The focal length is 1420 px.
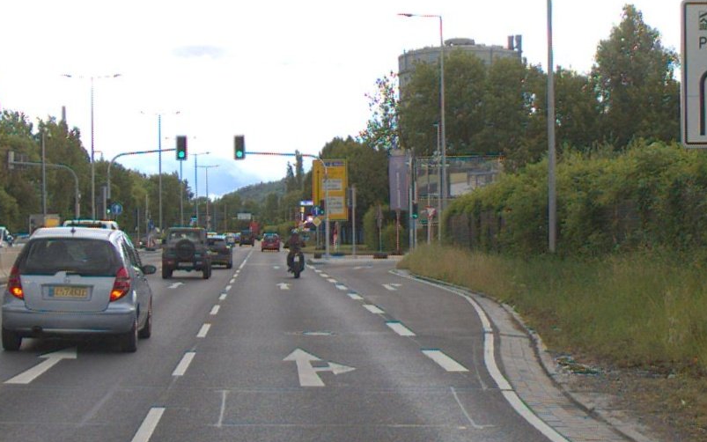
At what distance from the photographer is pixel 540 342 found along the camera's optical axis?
2134 centimetres

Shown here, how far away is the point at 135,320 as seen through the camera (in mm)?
18114

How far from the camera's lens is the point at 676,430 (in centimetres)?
1158

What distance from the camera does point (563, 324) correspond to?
23.3 metres

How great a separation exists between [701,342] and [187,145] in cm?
6395

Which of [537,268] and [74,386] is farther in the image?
[537,268]

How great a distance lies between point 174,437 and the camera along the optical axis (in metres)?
10.9

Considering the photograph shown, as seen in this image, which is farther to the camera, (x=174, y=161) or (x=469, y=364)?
(x=174, y=161)

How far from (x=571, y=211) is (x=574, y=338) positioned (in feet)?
53.9

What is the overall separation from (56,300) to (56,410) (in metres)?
5.28

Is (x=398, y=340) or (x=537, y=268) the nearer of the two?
(x=398, y=340)

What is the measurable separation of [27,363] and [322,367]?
3.55 m

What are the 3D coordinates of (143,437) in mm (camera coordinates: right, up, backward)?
(-1610, -1580, -10856)

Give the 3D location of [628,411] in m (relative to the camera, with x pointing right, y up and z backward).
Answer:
(2.46, -1.63, -12.78)

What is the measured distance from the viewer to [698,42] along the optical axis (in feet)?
58.0

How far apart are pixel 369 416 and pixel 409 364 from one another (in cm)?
499

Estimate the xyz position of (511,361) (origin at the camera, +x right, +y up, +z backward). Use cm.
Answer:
(199, -168, -1785)

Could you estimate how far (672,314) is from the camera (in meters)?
20.1

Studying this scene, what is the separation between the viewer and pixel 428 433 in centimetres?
1120

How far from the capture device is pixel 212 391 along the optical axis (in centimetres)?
1407

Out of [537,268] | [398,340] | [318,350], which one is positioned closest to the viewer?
[318,350]

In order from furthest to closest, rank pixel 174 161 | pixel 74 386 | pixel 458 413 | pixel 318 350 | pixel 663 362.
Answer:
1. pixel 174 161
2. pixel 318 350
3. pixel 663 362
4. pixel 74 386
5. pixel 458 413

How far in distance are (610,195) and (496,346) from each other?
14117mm
